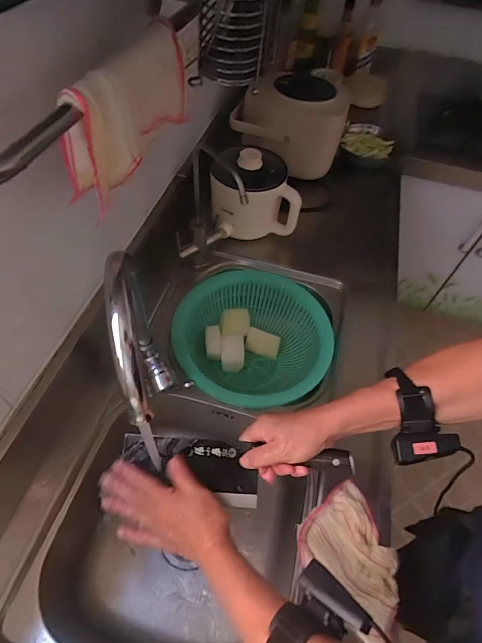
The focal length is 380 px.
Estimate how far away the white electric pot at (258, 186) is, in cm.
85.8
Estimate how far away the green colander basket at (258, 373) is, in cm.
80.0
